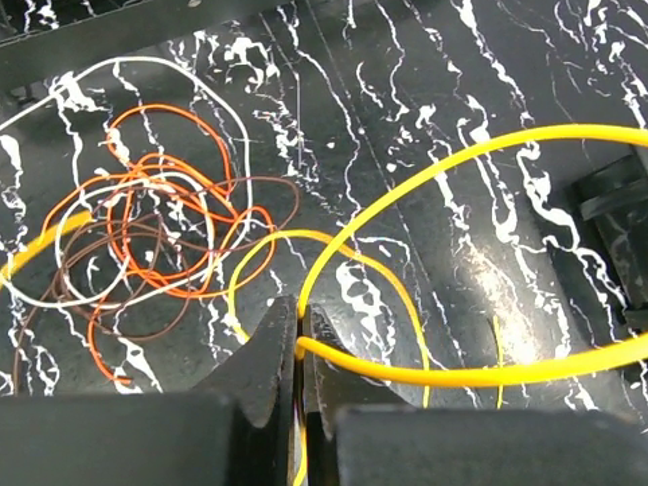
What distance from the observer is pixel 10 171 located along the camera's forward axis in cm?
35.5

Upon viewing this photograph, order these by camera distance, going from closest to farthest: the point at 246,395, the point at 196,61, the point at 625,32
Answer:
the point at 246,395 → the point at 196,61 → the point at 625,32

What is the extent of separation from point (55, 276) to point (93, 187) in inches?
2.60

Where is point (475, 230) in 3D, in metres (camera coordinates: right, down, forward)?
(0.115, -0.009, 0.403)

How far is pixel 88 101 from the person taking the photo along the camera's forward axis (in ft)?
1.23

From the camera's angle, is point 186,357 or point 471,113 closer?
point 186,357

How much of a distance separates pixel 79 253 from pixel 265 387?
312 millimetres

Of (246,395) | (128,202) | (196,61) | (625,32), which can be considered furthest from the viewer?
(625,32)

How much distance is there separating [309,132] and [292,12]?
0.333 ft

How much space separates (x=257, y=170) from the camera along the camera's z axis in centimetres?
38.4

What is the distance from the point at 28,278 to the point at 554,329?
0.38 meters

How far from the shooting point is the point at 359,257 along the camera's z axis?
38.4 cm

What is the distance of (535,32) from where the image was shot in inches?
17.61

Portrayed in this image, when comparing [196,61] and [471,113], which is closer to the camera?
[196,61]

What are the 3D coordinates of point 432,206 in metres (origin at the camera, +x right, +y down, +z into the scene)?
(0.082, -0.028, 0.401)

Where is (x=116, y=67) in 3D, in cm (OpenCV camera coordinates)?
(-15.3, -12.9, 38.2)

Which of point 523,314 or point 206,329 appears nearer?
point 206,329

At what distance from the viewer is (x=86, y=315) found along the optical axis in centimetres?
34.3

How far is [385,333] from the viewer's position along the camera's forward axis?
1.236 feet

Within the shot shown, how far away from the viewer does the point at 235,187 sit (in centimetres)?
37.9

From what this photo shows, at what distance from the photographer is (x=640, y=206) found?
366mm

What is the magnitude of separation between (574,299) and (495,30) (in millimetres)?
230

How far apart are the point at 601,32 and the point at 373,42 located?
0.679ft
